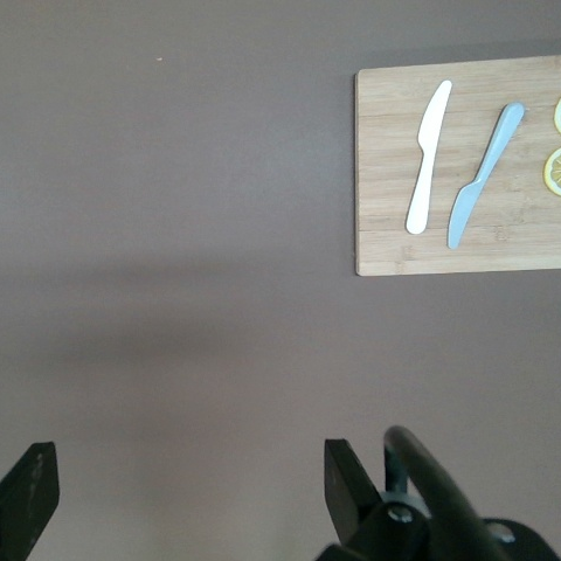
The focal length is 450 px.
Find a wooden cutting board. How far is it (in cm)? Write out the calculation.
Pixel: (381, 175)
Edge pixels: (469, 61), (477, 272)
Size in pixels = √((477 - 469)² + (272 - 61)²) = 211 px
Physical size ≈ 24.1 cm
Distance from the camera = focal length × physical size / size in pixels = 450 × 24.1 / 211 = 51.4 cm
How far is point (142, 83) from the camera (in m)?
0.539
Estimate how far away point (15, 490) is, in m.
0.119
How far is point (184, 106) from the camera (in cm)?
54.1
